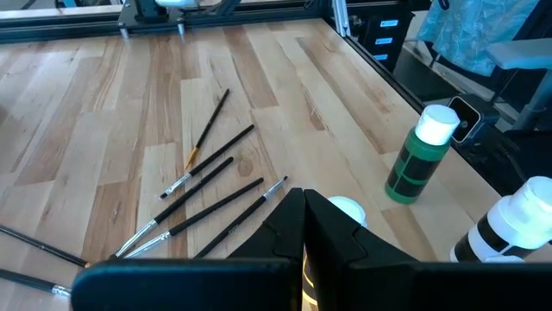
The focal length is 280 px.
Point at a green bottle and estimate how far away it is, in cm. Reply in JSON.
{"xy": [426, 146], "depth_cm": 22.6}
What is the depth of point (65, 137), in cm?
33.6
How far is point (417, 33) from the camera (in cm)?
226.7
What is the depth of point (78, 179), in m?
0.291
